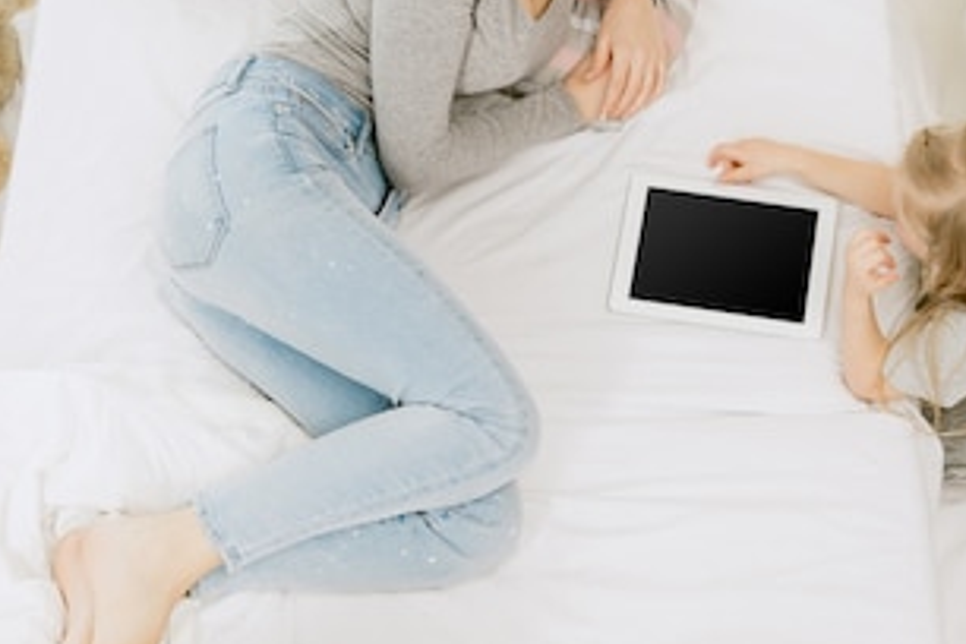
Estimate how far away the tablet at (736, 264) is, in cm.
189.5
